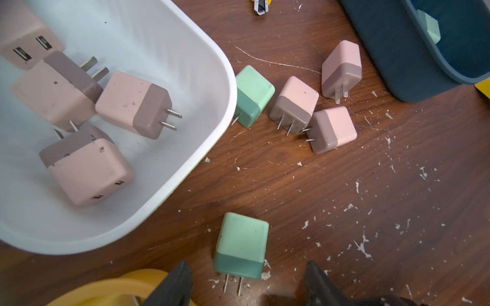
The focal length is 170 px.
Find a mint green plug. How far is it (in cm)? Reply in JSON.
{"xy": [242, 240], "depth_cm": 14.4}
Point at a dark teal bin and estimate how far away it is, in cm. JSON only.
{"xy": [422, 68], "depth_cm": 20.8}
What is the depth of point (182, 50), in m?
0.149
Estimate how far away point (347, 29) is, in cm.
26.5
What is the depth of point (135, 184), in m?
0.155
